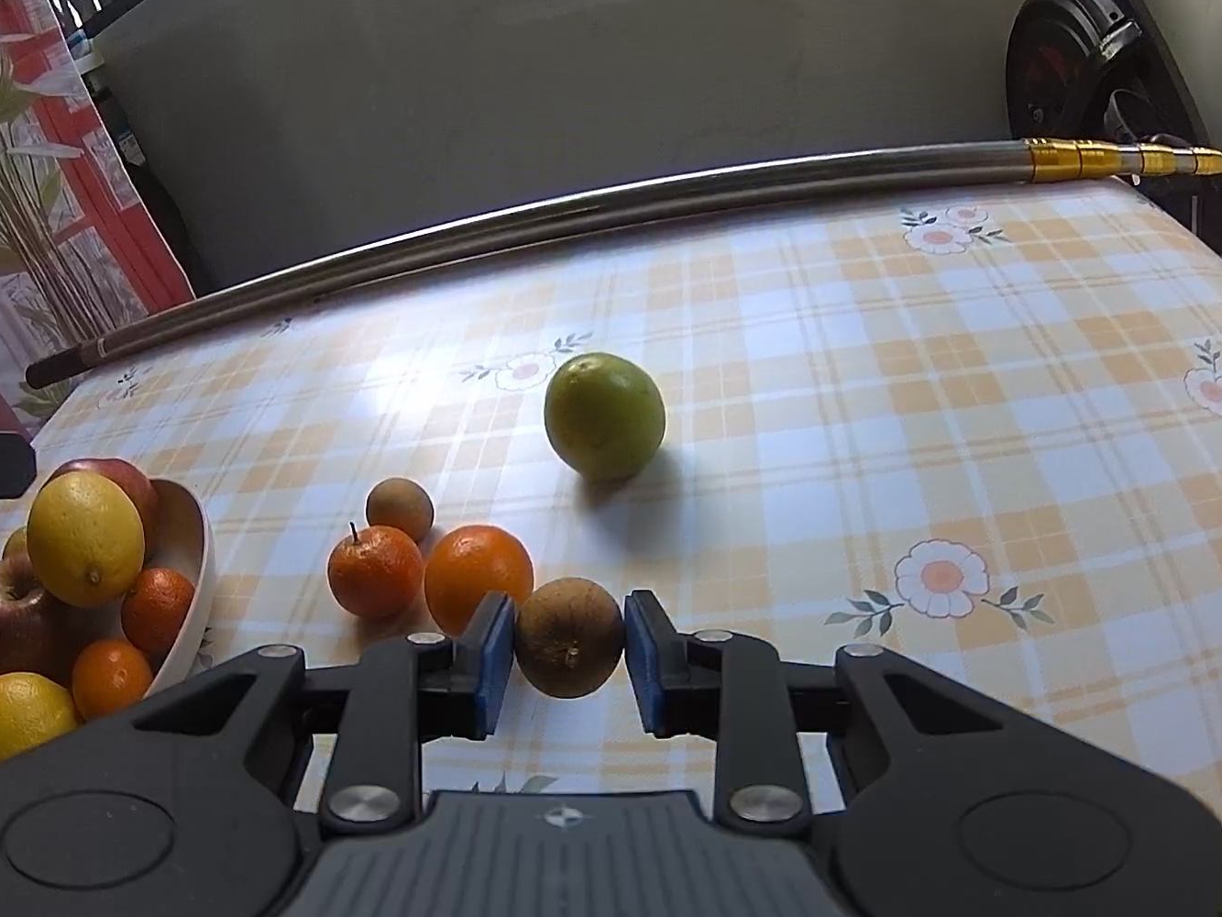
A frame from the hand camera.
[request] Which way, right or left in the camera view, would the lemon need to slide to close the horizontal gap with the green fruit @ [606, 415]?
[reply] Right
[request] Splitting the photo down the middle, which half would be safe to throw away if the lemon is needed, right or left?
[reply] Right
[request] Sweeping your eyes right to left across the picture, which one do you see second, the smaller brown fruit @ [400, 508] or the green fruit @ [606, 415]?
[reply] The smaller brown fruit
